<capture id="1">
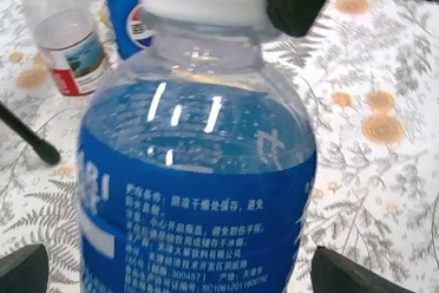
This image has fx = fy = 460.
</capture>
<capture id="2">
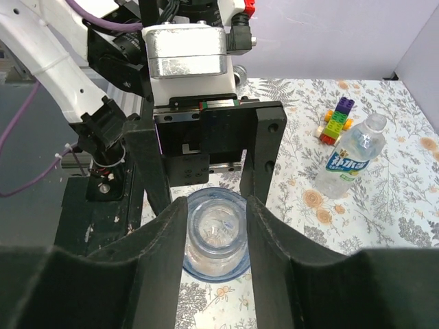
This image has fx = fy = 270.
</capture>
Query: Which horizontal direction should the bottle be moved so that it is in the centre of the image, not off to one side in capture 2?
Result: Left.
